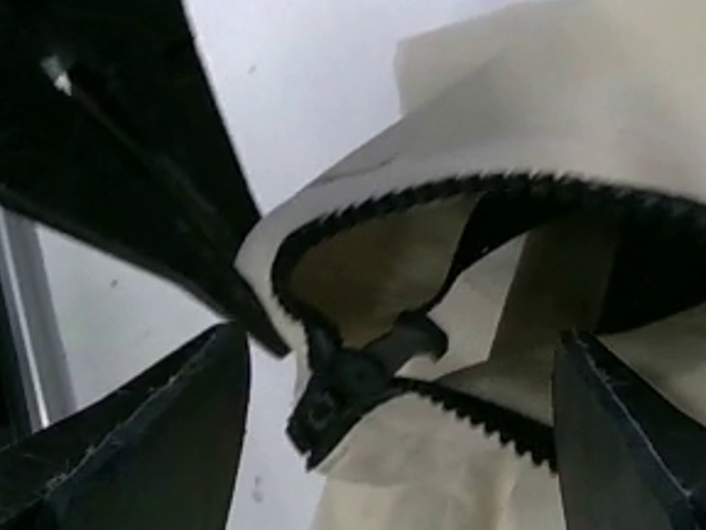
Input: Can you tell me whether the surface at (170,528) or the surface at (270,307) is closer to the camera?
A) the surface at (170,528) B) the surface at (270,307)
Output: A) the surface at (170,528)
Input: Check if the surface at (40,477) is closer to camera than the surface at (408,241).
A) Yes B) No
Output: A) Yes
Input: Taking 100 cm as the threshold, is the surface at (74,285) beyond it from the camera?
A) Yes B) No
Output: B) No
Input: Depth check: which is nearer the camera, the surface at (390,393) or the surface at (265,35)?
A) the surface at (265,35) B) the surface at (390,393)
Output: B) the surface at (390,393)
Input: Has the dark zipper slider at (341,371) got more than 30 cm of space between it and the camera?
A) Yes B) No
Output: B) No
